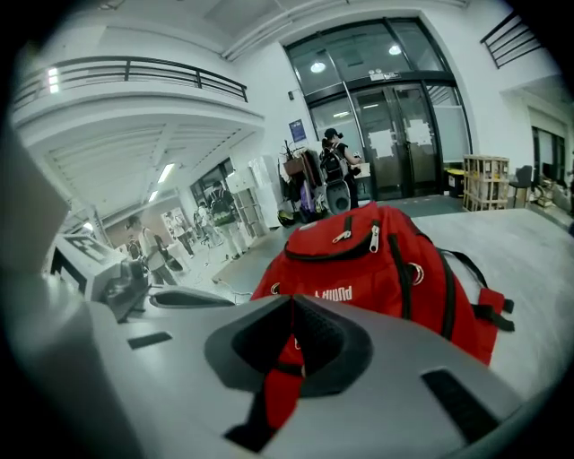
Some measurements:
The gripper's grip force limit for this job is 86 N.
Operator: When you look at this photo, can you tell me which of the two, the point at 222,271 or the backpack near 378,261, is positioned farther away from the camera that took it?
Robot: It's the point at 222,271.
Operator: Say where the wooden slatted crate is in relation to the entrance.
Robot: The wooden slatted crate is to the right of the glass doors.
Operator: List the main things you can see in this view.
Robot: Bag, table, people, glass doors, clothes rack, wooden crate, balcony
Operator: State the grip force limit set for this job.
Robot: The grip force limit is 86 N.
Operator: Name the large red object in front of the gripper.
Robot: A backpack
